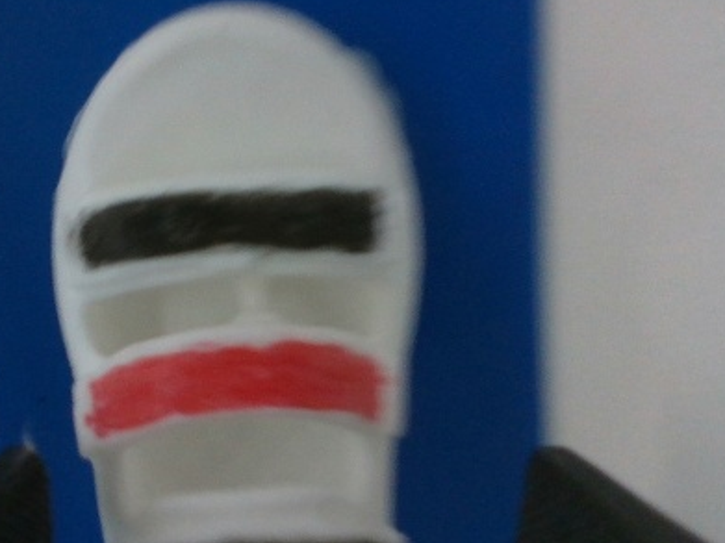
(1) Shift needed to aim at the shoe at x=234, y=284, excluding any forward motion? Roughly is fine. Say it as you would aloud.
Solution: eight millimetres to the left; twenty-nine millimetres up
(2) Distance the end effector must still advance to draw level with the shoe at x=234, y=284? Roughly is fine. Say it as you would aloud.
Solution: eleven millimetres
